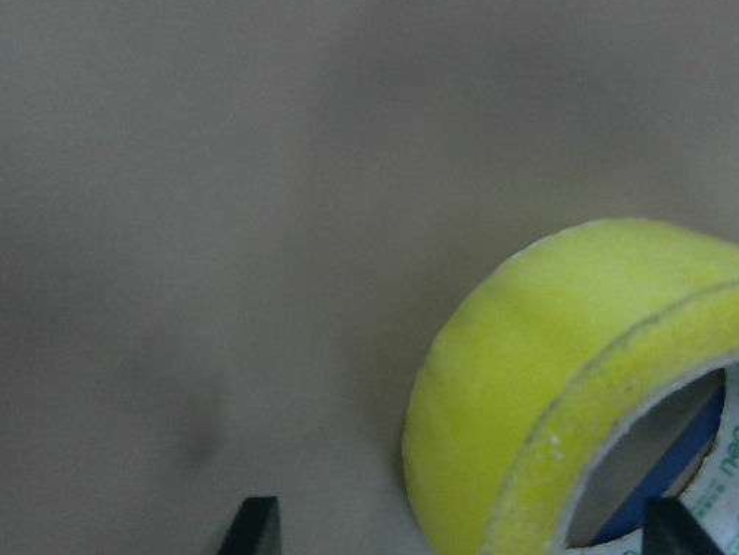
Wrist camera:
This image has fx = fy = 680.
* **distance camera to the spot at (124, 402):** 14.9cm.
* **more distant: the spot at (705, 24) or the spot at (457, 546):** The spot at (705, 24).
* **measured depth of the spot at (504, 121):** 15.2cm.
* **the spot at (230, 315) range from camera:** 14.9cm.
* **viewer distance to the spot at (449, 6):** 14.2cm.
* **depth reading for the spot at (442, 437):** 14.4cm.
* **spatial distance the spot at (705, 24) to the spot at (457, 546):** 13.1cm.
